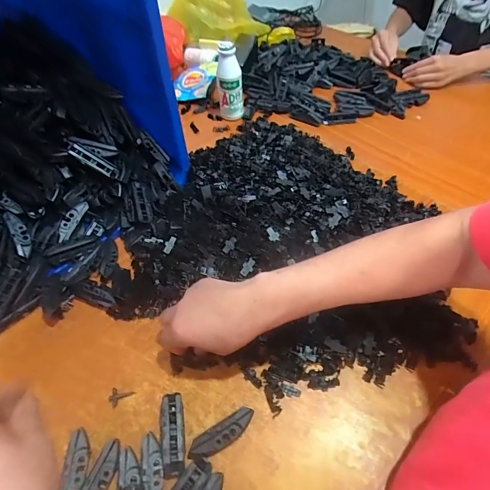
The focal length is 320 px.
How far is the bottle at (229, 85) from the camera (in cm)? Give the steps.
Endpoints: (226, 41), (231, 120)
Physical span: about 16.2 cm
Apparent span = sqrt((231 - 226)^2 + (120 - 41)^2) = 79 px
Distance = focal length * physical span / apparent span = 320 * 16.2 / 79 = 65.6 cm
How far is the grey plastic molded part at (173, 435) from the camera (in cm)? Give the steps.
Endpoints: (170, 393), (174, 477)
Physical span: about 8.6 cm
Apparent span = sqrt((174 - 170)^2 + (477 - 393)^2) = 84 px
Distance = focal length * physical span / apparent span = 320 * 8.6 / 84 = 32.8 cm
